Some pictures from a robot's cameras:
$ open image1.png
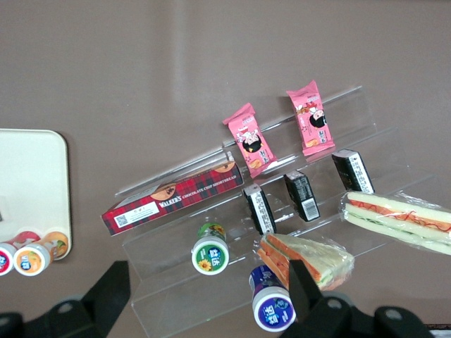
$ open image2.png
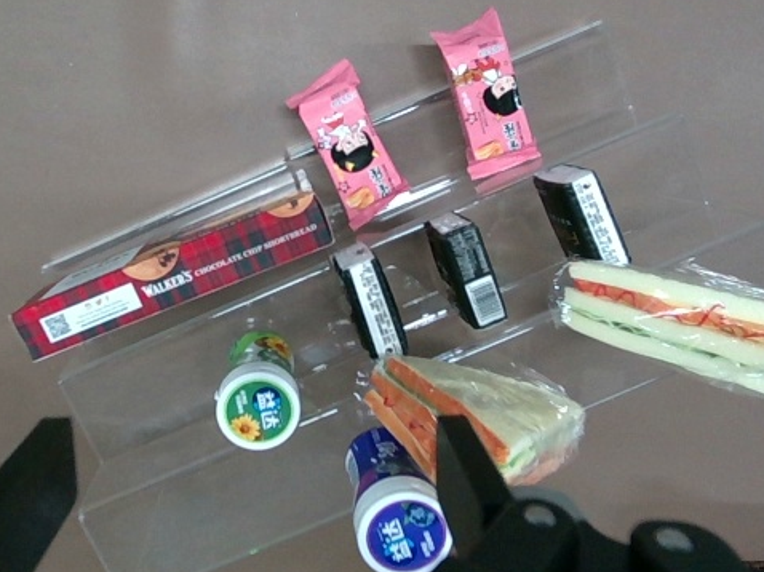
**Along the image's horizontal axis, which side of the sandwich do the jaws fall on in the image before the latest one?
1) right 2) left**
2

